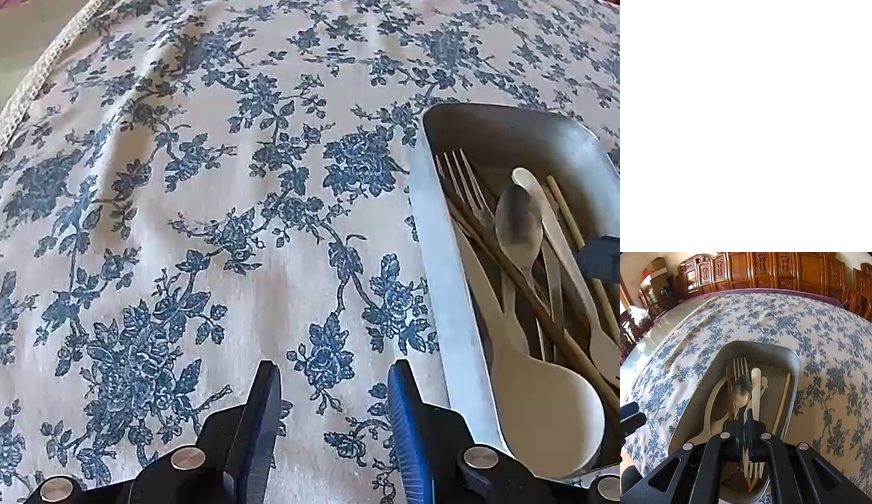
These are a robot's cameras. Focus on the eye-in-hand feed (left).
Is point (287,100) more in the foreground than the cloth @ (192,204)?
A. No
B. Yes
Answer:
A
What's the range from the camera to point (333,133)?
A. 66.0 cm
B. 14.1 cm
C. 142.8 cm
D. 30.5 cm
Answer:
D
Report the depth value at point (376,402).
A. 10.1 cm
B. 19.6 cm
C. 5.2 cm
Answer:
B
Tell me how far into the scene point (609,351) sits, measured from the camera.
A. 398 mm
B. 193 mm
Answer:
B
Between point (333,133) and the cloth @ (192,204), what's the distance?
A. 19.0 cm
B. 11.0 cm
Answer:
B
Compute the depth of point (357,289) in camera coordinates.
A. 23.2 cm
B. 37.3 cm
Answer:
A
